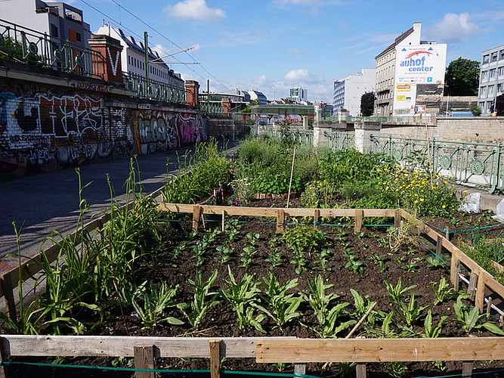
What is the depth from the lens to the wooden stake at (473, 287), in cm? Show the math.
Edge pixels: (475, 273), (470, 299)
Actual size parallel to the image plane ≈ 27.3 cm
Size in pixels = sqrt((475 - 470)^2 + (299 - 273)^2) = 26 px
Focal length ≈ 380 px
Distance = focal length * actual size / size in pixels = 380 * 27.3 / 26 = 399.0 cm
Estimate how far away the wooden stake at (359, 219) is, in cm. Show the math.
Edge pixels: (359, 209), (358, 233)
Actual size parallel to the image plane ≈ 37.2 cm
Size in pixels = sqrt((359 - 358)^2 + (233 - 209)^2) = 24 px
Distance = focal length * actual size / size in pixels = 380 * 37.2 / 24 = 589.0 cm
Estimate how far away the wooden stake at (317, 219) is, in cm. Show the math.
Edge pixels: (317, 208), (316, 228)
Actual size parallel to the image plane ≈ 30.2 cm
Size in pixels = sqrt((317 - 316)^2 + (228 - 208)^2) = 20 px
Distance = focal length * actual size / size in pixels = 380 * 30.2 / 20 = 573.8 cm
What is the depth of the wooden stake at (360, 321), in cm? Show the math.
Edge pixels: (376, 301), (346, 338)
Actual size parallel to the image plane ≈ 36.9 cm
Size in pixels = sqrt((376 - 346)^2 + (338 - 301)^2) = 48 px
Distance = focal length * actual size / size in pixels = 380 * 36.9 / 48 = 292.1 cm
